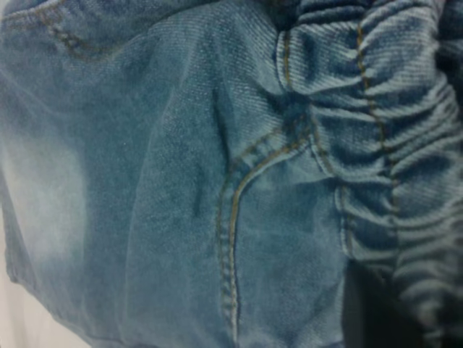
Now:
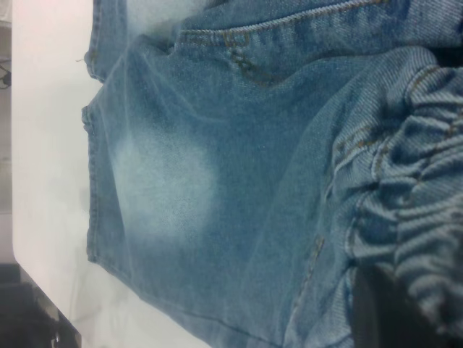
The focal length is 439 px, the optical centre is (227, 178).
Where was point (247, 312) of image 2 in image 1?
[141, 330]
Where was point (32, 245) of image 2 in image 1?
out of view
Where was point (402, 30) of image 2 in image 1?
out of view
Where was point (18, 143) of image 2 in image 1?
out of view
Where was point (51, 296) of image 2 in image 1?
out of view
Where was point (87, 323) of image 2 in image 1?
out of view
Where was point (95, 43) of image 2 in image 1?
out of view
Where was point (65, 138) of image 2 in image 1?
out of view
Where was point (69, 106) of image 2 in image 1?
out of view
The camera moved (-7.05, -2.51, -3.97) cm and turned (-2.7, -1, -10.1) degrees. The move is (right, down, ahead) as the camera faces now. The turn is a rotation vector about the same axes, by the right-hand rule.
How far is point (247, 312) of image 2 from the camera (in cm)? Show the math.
In image 1: (141, 330)
Lens distortion: small
With the camera's turn undone = (141, 330) rotated by (2.7, 1, 10.1) degrees = (127, 290)
Shift in x = 127 - 247 = -120 px
Pixels from centre = 127 - 227 = -100 px
Depth = (focal length · move right - pixels from centre · move ahead) / shift = (439 · (-7.05) - (-100) · (-3.97)) / (-120) = (-3094.95 - 397) / (-120) = -3491.95 / (-120) = 29.1 cm
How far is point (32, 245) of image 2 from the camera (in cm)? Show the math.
In image 1: out of view, so can't triangulate
Depth ≈ 75.0 cm
